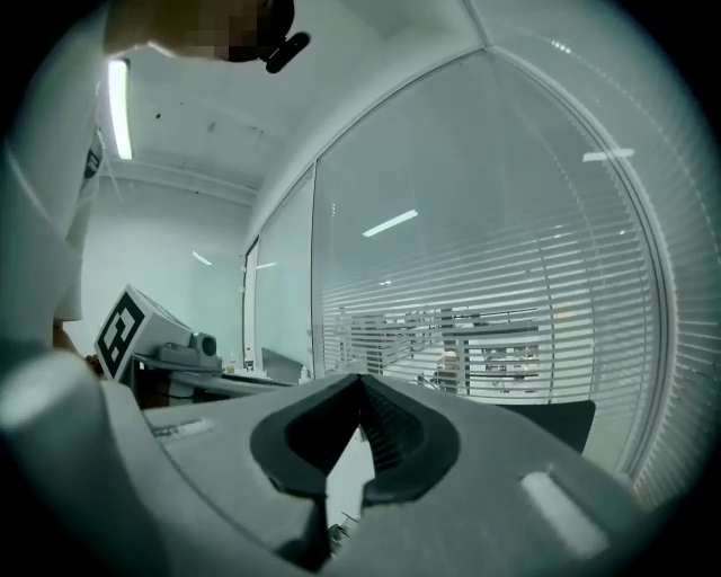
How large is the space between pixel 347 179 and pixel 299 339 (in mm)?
880

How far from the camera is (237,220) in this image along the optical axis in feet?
6.667

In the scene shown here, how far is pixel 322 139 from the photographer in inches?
37.72

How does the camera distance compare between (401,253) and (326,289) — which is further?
(326,289)

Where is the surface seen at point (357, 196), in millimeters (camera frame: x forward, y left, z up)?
(706, 16, 407)

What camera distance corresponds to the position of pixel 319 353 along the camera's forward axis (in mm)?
765

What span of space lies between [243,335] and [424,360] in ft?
7.458

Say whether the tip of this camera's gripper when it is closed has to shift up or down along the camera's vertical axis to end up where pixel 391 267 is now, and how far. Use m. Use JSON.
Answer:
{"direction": "up", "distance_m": 0.121}

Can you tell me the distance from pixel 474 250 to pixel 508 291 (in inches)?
5.26

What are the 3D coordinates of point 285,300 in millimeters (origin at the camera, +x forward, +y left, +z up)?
(1051, 492, -82)

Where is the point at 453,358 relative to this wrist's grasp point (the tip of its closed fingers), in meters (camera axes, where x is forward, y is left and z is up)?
(0.301, -0.256, -0.140)

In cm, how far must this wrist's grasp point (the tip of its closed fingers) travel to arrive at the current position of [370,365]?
53.2

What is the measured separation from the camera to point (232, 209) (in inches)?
78.21

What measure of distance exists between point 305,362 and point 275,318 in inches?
19.06

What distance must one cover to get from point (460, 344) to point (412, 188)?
20.32 inches

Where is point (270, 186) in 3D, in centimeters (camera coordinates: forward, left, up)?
(157.1, 98.6, 110.7)

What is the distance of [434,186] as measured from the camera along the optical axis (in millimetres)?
474

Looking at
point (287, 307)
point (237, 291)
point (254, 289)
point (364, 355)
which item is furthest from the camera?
point (237, 291)

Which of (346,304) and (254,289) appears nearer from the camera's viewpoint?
(346,304)

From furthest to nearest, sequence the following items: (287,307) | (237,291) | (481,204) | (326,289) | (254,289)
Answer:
(237,291), (254,289), (287,307), (326,289), (481,204)

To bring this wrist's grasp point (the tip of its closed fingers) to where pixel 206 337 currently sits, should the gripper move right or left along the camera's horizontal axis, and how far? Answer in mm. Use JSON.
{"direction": "left", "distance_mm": 137}

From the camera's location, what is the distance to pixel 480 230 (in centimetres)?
38.2

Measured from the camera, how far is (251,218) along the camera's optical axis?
195.1cm

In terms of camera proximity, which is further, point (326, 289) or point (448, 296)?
point (326, 289)

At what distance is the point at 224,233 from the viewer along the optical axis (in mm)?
1894

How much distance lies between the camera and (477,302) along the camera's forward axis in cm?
38.3

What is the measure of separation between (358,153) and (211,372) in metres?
0.980
